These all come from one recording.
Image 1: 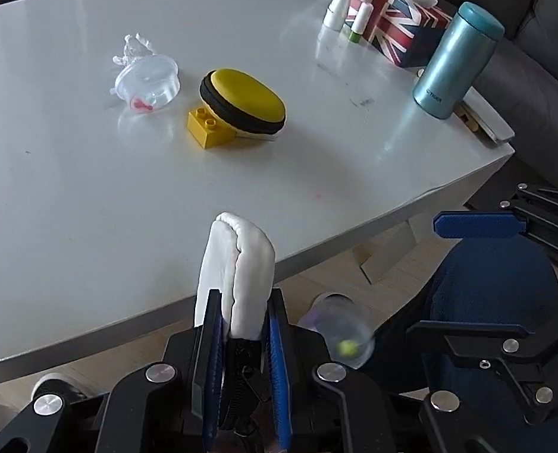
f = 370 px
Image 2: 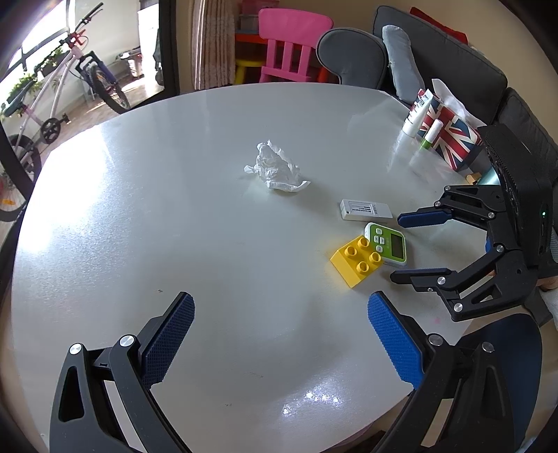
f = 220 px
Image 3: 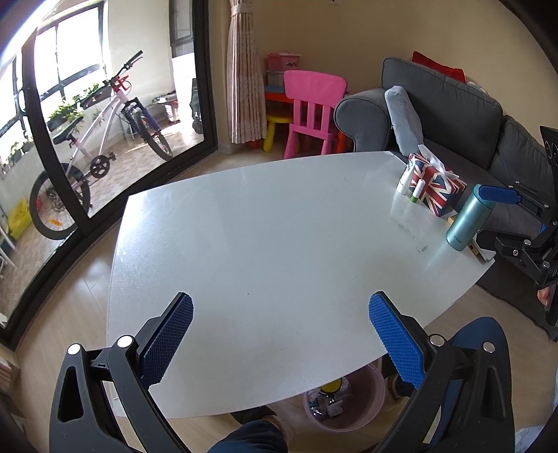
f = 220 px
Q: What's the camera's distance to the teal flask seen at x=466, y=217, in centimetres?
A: Close to 33.7 centimetres.
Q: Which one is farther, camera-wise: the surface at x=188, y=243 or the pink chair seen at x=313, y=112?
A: The pink chair seen at x=313, y=112 is further.
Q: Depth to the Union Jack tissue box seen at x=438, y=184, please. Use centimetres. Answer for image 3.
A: Estimated at 42.7 centimetres.
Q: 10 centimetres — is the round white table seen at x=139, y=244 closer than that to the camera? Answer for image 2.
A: Nope
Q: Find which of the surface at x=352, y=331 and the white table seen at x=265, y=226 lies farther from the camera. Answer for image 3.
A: The white table seen at x=265, y=226 is further away.
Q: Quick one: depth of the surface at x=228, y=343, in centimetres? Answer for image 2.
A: 13.6 centimetres or so.
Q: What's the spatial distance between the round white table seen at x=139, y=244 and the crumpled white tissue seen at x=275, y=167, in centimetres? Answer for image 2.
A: ~14.5 centimetres
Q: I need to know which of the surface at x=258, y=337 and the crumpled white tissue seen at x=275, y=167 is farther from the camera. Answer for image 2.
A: The crumpled white tissue seen at x=275, y=167 is farther.
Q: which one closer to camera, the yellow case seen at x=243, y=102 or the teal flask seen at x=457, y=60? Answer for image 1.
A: The yellow case is nearer.
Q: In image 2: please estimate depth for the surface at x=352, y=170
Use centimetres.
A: 24.6 centimetres.
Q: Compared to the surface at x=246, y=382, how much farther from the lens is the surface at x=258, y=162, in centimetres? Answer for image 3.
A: It's 118.5 centimetres deeper.
